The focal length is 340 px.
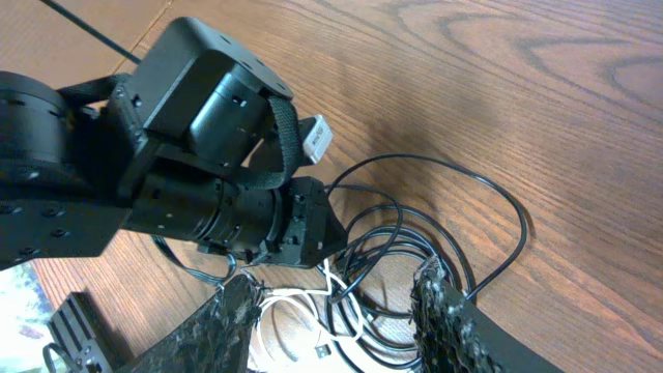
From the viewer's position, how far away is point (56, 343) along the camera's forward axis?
0.50 meters

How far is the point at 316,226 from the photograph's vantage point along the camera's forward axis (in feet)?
0.82

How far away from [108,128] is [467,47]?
1.393 ft

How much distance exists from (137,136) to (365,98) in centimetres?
35.4

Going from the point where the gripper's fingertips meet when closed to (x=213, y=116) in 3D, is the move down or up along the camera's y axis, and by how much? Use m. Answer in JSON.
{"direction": "up", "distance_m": 0.069}

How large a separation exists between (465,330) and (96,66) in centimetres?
87.4

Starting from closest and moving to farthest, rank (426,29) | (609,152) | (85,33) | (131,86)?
1. (131,86)
2. (609,152)
3. (426,29)
4. (85,33)

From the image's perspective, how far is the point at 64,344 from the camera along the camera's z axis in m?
0.49

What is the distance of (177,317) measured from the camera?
456mm

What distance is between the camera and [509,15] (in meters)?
0.43

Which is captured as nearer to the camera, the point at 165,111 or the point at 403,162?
the point at 165,111

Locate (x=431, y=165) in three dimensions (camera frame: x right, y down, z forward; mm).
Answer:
(122, -23, 399)

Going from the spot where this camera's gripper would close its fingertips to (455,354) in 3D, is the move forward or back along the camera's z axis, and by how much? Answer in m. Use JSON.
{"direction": "back", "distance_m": 0.023}

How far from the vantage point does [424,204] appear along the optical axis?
15.21 inches

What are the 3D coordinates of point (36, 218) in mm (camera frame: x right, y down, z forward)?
(-114, 13, 130)

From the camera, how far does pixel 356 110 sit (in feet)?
1.53

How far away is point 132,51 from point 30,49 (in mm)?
174

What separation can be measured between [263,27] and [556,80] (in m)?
0.47

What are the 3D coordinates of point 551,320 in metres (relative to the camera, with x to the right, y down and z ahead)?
(0.205, 0.125, 0.306)

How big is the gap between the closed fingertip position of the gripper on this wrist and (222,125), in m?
0.11

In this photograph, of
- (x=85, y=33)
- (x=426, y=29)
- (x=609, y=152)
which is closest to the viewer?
(x=609, y=152)

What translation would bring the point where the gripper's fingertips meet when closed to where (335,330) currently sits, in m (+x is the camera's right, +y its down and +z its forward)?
(0.008, 0.127, 0.280)

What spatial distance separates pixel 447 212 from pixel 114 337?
0.49 metres

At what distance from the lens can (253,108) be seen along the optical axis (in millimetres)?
173

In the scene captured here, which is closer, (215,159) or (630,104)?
(215,159)

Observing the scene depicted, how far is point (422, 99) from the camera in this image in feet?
1.42

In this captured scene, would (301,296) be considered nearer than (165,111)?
No
